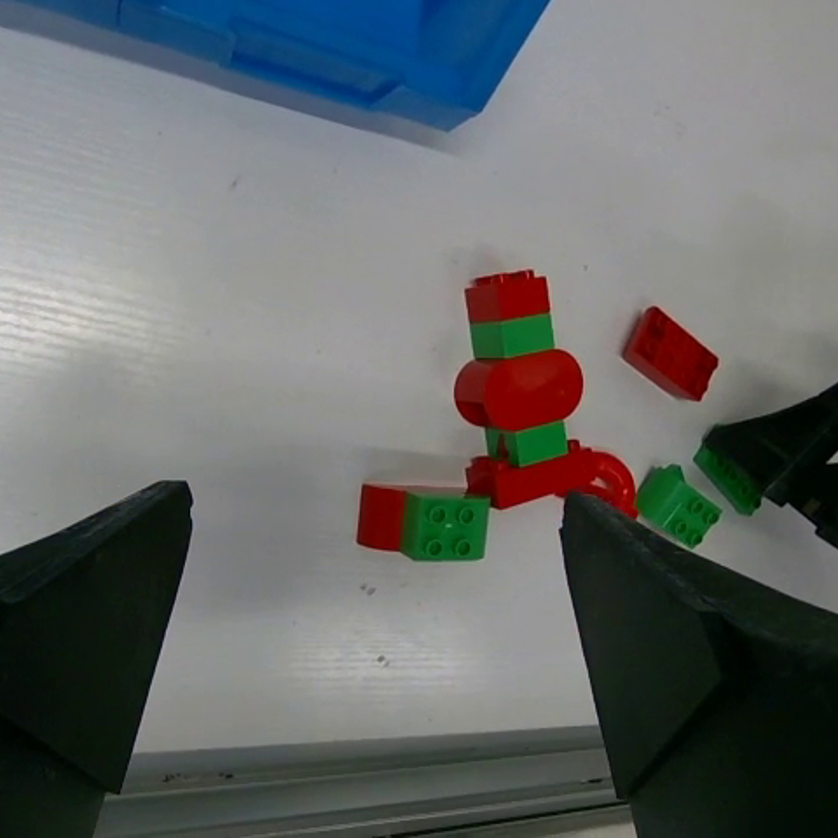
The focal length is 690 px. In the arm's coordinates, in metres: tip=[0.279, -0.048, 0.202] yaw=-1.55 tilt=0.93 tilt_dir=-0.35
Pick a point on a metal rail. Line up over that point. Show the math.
Metal rail: pixel (365, 769)
Going straight down, the gripper lands at: (213, 445)
Offset right in the image: about 0.085 m
Offset up in the image: about -0.185 m
Image right, in the arm's axes = (cos(yaw), sin(yaw)) = (cos(-1.55), sin(-1.55)) = (0.021, -1.000)
Image up, in the arm's axes = (-sin(yaw), cos(yaw)) = (1.000, 0.021)
Move = offset right * image right + offset up * image up = 0.085 * (0.021, -1.000) + (-0.185) * (1.000, 0.021) = (-0.183, -0.089) m
Target = tip + move = (0.279, -0.048) + (-0.183, -0.089) = (0.096, -0.137) m
Distance to move = sqrt((-0.183)^2 + (-0.089)^2) = 0.203 m
Lined up to begin with (within 0.02 m)? 0.203 >= 0.02, so no
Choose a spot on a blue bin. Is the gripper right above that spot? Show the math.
Blue bin: pixel (365, 53)
Going straight down, the gripper lands at: (213, 445)
Offset right in the image: about 0.051 m
Offset up in the image: about 0.165 m
Image right, in the arm's axes = (cos(yaw), sin(yaw)) = (cos(-1.55), sin(-1.55)) = (0.021, -1.000)
Image up, in the arm's axes = (-sin(yaw), cos(yaw)) = (1.000, 0.021)
Move = offset right * image right + offset up * image up = 0.051 * (0.021, -1.000) + 0.165 * (1.000, 0.021) = (0.166, -0.048) m
Target = tip + move = (0.279, -0.048) + (0.166, -0.048) = (0.445, -0.096) m
Distance to move = sqrt(0.166^2 + (-0.048)^2) = 0.173 m
Lined up (within 0.02 m)? 0.173 >= 0.02, so no
